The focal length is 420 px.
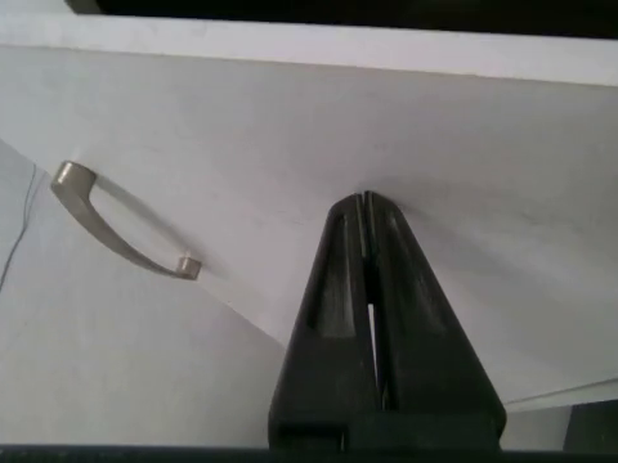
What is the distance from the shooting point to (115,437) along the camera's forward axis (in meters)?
0.912

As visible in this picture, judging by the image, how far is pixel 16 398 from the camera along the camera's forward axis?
1.021m

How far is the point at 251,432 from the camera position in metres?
0.852

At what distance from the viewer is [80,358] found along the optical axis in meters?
1.008

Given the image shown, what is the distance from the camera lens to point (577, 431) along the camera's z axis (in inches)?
28.96

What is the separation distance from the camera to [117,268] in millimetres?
1050

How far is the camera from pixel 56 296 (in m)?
1.076

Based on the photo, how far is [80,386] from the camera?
0.986 metres

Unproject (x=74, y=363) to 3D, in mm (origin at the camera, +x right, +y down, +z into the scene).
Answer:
(-548, 309, 1010)

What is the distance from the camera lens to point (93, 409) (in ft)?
3.151
